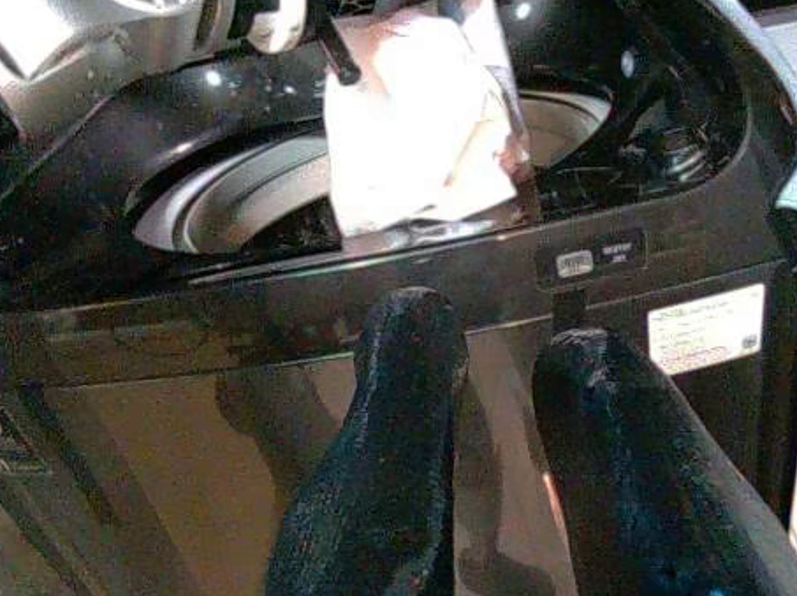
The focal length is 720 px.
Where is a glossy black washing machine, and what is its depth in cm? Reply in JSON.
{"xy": [125, 336], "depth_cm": 36.4}
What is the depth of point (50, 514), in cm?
45.8
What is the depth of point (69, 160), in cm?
55.1
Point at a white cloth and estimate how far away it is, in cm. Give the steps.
Position in the image: (426, 138)
Edges: (326, 93), (509, 67)
Span in the image = sqrt((509 - 326)^2 + (93 - 67)^2) = 185 px
True span: about 11.0 cm
Depth = focal length * true span / span in the image = 720 * 11.0 / 185 = 42.8 cm
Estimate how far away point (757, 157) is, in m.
0.329
